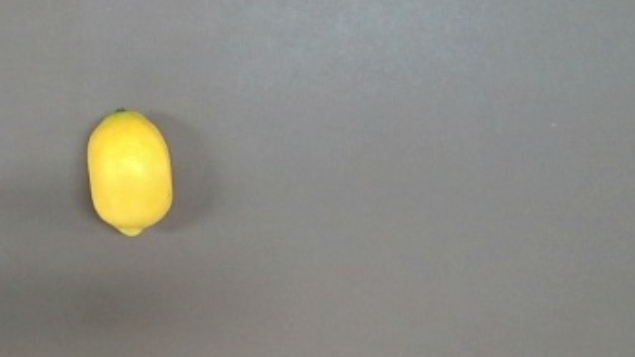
Looking at the picture, what's the actual width of the lemon at [130, 174]?
Answer: 5.9 cm.
